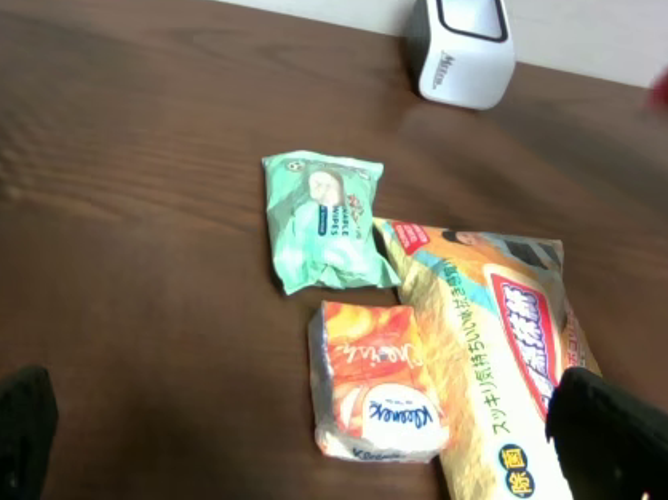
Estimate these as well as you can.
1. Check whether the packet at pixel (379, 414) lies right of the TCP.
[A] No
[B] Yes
[B]
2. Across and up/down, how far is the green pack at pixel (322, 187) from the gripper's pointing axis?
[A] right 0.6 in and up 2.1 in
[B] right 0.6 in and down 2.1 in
[B]
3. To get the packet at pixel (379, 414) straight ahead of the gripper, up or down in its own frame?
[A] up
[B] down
[B]
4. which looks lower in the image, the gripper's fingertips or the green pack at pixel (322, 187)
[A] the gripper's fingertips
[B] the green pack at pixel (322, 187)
[A]
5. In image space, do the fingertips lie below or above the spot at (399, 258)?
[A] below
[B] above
[A]
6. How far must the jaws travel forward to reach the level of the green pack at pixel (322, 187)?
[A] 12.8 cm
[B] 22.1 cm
[B]
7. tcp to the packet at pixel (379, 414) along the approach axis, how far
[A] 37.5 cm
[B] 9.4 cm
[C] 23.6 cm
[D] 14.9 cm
[B]
